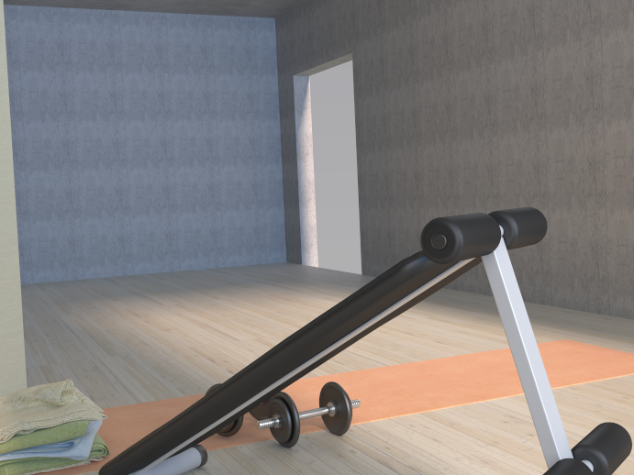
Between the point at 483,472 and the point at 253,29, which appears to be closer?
the point at 483,472

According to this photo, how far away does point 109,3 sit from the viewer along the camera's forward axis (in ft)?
26.6

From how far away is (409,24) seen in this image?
6.51m

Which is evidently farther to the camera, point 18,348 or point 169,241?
point 169,241

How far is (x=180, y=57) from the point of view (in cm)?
873

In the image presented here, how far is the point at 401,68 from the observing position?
6.68m

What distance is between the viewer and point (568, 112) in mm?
4904

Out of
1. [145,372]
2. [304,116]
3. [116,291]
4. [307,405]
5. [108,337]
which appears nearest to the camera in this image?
[307,405]

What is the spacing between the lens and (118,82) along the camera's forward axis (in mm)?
8480

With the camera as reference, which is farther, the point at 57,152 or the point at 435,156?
the point at 57,152

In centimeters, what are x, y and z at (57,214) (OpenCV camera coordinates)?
(-263, -24, 828)

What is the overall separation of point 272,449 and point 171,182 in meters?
6.46

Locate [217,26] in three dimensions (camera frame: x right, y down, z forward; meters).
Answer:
(-1.09, -2.32, 8.89)

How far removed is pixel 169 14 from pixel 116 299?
11.7 feet

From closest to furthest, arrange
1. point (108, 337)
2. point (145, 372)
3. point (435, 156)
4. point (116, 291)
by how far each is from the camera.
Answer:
point (145, 372) < point (108, 337) < point (435, 156) < point (116, 291)

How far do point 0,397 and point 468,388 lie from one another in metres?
1.71

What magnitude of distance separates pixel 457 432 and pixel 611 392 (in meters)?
0.76

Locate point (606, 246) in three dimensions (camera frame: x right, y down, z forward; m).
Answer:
(1.68, 0.05, 4.69)

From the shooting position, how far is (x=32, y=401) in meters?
2.59

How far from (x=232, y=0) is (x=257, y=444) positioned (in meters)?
6.43

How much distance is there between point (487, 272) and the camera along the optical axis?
1560 millimetres

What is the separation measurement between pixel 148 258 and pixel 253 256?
46.6 inches

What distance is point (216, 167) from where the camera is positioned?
8.94 metres
